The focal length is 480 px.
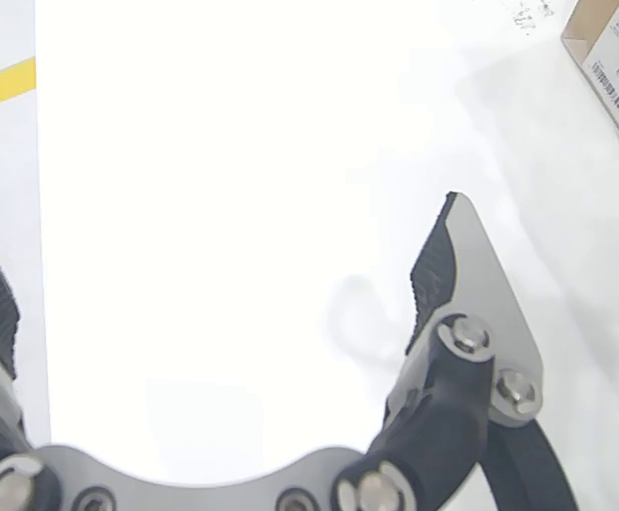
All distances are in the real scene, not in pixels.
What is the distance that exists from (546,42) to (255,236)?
0.758ft

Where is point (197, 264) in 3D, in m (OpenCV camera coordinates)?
(-0.083, 0.008, 0.360)

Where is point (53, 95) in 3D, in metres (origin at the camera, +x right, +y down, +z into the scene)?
(-0.234, -0.145, 0.394)

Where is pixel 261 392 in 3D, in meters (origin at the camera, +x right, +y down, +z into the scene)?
(-0.034, 0.093, 0.347)

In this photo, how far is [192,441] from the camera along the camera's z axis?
35.3 centimetres

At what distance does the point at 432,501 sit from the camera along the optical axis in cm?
7.5

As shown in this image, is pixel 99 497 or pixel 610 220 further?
pixel 610 220

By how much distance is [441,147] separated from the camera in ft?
1.102

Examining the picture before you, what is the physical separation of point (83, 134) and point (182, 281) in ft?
0.530

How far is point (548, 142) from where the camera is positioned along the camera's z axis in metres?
0.325

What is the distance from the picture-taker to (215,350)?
35.5 cm

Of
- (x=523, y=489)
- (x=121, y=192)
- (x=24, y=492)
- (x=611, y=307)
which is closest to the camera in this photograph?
(x=24, y=492)

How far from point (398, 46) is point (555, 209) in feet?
0.477

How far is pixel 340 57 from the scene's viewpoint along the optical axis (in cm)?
35.1

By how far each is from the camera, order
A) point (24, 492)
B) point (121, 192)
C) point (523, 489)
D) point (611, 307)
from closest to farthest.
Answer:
point (24, 492) < point (523, 489) < point (611, 307) < point (121, 192)

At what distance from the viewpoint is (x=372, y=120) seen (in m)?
0.345

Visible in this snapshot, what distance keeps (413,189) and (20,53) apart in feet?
4.172

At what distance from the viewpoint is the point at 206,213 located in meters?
0.361

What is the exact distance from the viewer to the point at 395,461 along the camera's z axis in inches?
3.04

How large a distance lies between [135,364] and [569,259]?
0.297 metres

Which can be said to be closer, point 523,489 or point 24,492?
point 24,492

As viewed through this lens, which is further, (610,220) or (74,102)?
(74,102)

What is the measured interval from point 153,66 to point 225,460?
30.9 centimetres
